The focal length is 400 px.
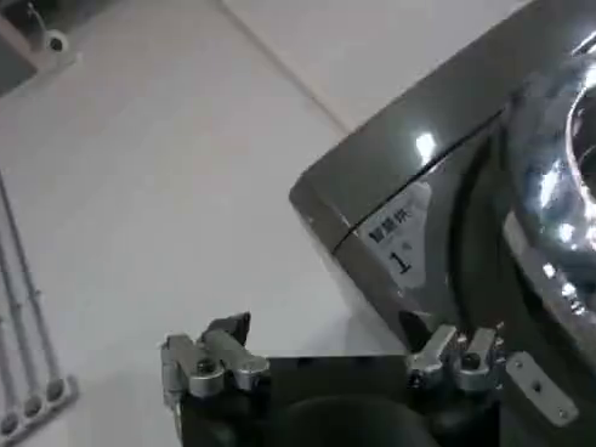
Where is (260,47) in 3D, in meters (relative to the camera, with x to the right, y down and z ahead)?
(-0.182, -0.854, 1.965)

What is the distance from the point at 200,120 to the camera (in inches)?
72.29

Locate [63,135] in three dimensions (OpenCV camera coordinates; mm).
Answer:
(-1165, -437, 2025)

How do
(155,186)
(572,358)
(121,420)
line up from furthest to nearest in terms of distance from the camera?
(155,186) → (121,420) → (572,358)

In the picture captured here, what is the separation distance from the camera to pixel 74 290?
5.185 ft

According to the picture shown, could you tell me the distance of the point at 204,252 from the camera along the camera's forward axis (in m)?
1.516

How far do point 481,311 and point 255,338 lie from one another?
0.934 m

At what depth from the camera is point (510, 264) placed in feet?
1.660

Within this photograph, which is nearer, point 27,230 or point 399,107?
point 399,107

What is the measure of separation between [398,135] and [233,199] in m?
1.054

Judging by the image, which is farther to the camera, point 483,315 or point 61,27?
point 61,27

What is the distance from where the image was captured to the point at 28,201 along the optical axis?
1867mm

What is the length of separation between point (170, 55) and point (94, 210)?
3.022 feet

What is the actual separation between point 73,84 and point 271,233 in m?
1.545

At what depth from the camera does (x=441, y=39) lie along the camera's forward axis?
1.715 metres

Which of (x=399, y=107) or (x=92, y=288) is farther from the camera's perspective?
(x=92, y=288)

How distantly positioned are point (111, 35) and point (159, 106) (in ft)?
2.482

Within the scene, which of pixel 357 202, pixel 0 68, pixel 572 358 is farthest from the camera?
pixel 0 68

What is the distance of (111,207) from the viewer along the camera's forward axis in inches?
68.15

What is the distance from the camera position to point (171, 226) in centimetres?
160.6

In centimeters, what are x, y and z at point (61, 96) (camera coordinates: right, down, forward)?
(-126.4, -67.7, 217.7)

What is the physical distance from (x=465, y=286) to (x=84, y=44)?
2.597 meters

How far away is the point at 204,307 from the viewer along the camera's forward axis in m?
1.412
